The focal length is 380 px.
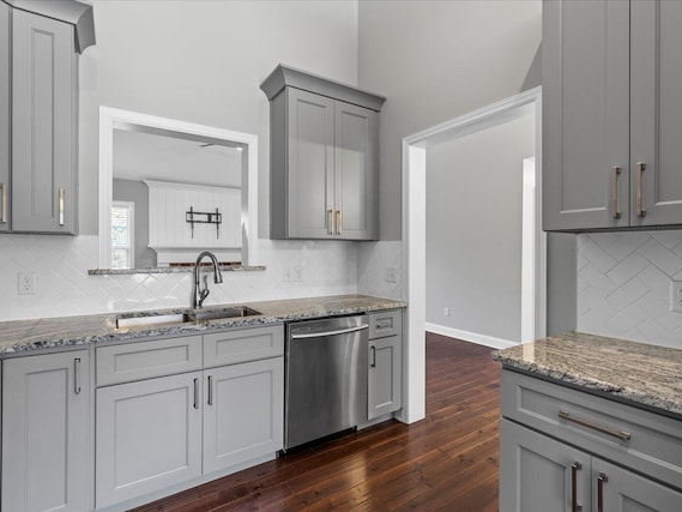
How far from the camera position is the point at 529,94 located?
2073 mm

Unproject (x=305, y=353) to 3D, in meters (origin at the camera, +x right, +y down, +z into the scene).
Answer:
(-0.22, 0.60, 2.38)

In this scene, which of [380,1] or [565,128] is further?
[380,1]

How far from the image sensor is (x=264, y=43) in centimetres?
300

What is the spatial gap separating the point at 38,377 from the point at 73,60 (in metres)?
1.57

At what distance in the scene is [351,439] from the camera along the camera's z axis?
2.64 meters

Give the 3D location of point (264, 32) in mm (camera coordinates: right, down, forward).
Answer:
(-598, -1744, 3004)

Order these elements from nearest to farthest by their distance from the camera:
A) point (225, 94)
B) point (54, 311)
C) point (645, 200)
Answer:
point (645, 200) → point (54, 311) → point (225, 94)

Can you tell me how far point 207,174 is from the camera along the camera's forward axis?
6636mm

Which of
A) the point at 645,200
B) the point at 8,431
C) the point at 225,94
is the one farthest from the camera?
the point at 225,94

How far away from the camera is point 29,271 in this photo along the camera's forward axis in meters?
2.18

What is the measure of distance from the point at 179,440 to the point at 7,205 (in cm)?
141

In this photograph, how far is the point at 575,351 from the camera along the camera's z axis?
1.50 m

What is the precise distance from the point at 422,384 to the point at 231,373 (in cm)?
152

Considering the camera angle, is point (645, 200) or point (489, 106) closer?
point (645, 200)

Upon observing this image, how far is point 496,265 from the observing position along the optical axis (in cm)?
485

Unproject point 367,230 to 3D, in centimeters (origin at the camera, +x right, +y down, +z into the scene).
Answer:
(22, -20, 311)

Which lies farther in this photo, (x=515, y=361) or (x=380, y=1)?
(x=380, y=1)

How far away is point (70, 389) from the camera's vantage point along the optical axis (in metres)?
1.74

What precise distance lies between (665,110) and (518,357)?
1.00 metres

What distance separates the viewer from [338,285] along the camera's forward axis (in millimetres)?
3359

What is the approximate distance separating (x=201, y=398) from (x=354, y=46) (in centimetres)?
316

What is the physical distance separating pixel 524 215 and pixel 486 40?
261 centimetres
